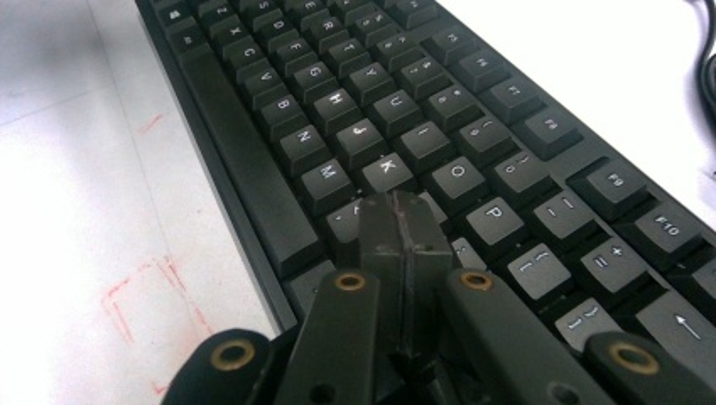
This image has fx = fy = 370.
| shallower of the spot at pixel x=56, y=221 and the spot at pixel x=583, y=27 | the spot at pixel x=56, y=221 |
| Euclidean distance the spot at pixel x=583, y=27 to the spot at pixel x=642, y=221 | 13 cm |
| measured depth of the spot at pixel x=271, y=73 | 15 cm |
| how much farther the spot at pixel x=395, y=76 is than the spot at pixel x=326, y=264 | 4 cm |
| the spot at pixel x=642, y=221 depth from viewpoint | 11 cm |
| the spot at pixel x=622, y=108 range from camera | 16 cm |
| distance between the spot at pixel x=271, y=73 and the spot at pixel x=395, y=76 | 5 cm |
